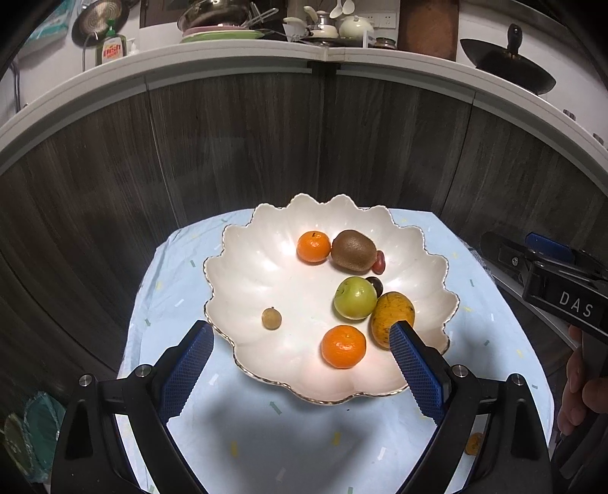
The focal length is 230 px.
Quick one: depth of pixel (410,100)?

37 cm.

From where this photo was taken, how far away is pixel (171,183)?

39 cm.

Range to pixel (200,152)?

40 cm.

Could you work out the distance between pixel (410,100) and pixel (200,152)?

45 cm.

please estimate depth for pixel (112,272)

37 cm.

